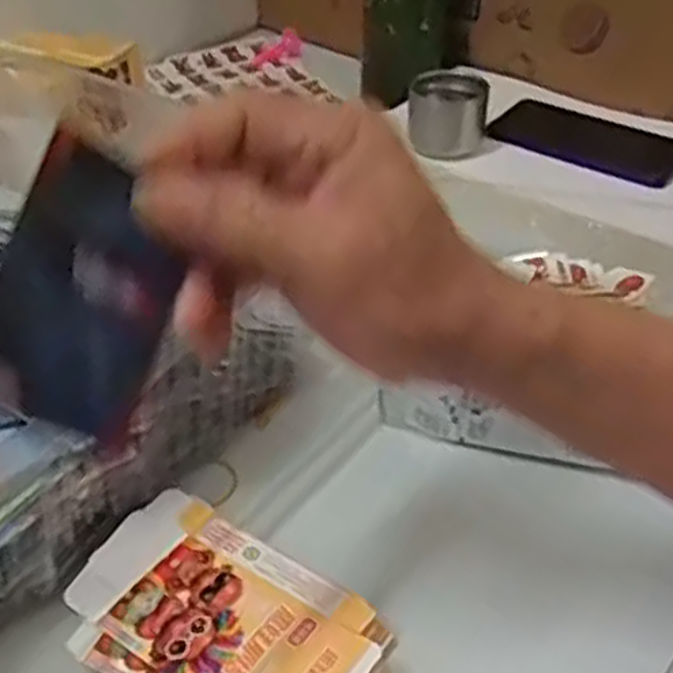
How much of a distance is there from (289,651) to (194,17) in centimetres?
87.1

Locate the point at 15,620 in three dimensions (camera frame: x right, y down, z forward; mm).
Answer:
(-155, 137, 416)

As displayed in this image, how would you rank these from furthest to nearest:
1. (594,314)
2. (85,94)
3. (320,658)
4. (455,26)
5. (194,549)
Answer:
(455,26) → (85,94) → (194,549) → (320,658) → (594,314)

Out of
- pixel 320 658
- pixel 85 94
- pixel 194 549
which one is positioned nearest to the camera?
pixel 320 658

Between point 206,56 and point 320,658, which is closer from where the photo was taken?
point 320,658

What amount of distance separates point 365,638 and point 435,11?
0.652 m

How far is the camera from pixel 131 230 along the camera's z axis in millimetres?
270

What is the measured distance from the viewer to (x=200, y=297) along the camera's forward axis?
0.293 meters

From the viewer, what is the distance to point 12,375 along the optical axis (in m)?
0.248

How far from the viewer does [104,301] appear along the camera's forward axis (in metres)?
0.261

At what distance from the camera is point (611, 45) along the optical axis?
1.086 m

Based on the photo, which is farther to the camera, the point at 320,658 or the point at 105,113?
the point at 105,113

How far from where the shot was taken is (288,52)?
1.029 metres

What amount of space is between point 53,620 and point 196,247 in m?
0.232

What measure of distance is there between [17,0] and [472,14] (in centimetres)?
52.6

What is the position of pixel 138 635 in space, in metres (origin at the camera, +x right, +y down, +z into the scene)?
(-0.090, 0.136, 0.395)

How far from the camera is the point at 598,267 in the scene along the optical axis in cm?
66.1

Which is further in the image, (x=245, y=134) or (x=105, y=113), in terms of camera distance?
(x=105, y=113)

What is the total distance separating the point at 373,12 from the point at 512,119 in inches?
6.82

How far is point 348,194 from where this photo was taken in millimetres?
277

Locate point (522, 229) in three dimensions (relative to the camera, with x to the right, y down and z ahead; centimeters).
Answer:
(14.4, -8.3, 70.2)

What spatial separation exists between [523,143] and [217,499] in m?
0.458

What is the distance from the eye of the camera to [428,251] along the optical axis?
0.942ft
